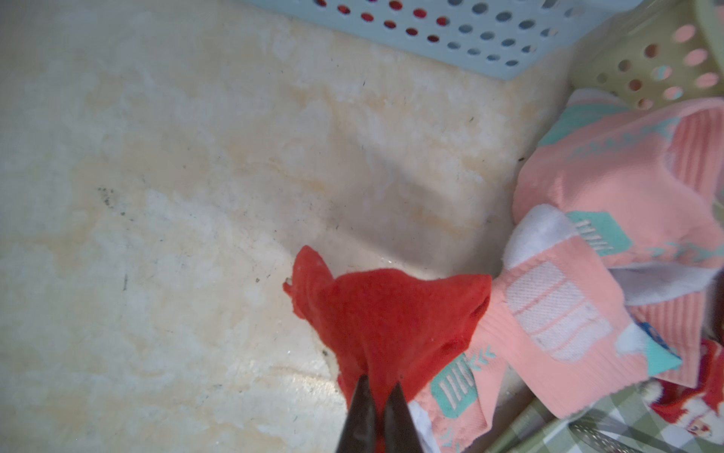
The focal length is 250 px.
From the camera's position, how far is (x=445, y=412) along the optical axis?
0.601ft

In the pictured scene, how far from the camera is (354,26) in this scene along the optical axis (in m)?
0.160

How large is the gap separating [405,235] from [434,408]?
0.386 feet

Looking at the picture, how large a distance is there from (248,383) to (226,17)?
22.8cm

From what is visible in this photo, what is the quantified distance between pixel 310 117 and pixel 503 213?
16.3 centimetres

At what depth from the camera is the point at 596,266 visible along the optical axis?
0.470 feet

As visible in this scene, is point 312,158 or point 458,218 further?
point 458,218

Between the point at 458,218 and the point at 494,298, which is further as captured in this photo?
the point at 458,218

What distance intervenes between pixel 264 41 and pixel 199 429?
0.248m

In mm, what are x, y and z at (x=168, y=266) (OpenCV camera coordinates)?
(-132, 17, 165)

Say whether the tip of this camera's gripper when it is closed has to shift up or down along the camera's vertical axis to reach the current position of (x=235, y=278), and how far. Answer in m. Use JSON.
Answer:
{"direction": "up", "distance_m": 0.026}

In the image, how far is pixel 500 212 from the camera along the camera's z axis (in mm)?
204

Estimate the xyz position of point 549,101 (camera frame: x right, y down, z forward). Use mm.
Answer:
(146, -105, 207)

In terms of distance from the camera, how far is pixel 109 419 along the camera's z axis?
0.164 metres

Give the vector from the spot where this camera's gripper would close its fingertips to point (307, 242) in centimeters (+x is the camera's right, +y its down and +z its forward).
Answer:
(-4.5, -4.8, 8.4)

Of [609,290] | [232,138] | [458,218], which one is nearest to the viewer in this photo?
[609,290]

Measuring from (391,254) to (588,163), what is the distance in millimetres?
133

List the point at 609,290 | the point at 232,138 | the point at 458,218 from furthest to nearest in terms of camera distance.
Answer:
the point at 458,218, the point at 232,138, the point at 609,290

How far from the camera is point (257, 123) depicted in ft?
0.556

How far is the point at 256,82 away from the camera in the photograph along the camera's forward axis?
0.168m

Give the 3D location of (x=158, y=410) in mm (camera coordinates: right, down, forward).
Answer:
(-141, 106, 168)

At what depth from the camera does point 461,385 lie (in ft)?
0.613

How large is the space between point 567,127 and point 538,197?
6.4 centimetres

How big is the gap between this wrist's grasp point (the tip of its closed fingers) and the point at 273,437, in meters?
0.138

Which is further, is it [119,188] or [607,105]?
[607,105]

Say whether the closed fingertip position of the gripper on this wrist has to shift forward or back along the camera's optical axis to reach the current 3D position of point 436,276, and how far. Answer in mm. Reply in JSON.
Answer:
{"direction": "forward", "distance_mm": 102}

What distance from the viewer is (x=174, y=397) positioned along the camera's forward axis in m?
0.170
